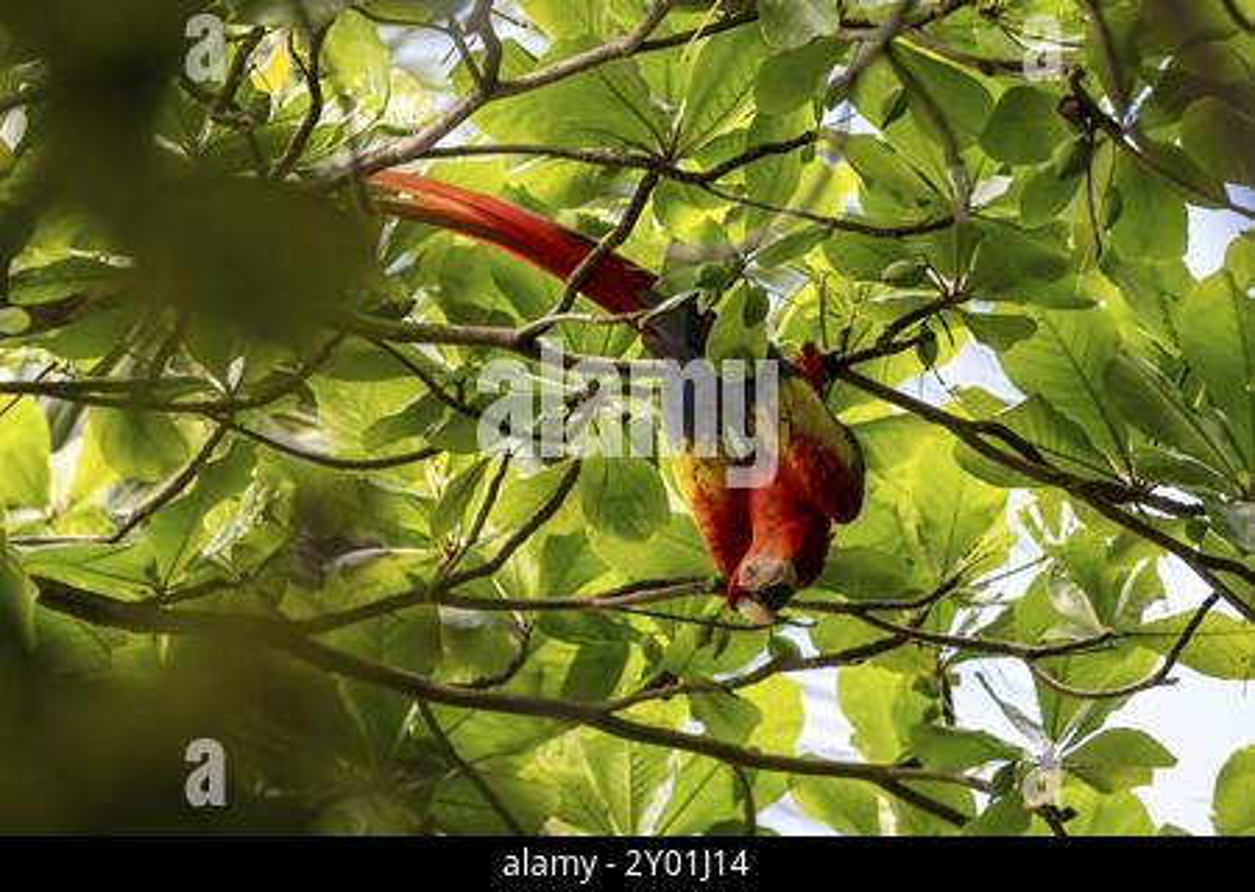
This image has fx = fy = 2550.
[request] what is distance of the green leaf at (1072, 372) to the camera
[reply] 293.0 cm, roughly.
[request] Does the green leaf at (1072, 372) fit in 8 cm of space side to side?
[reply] No.
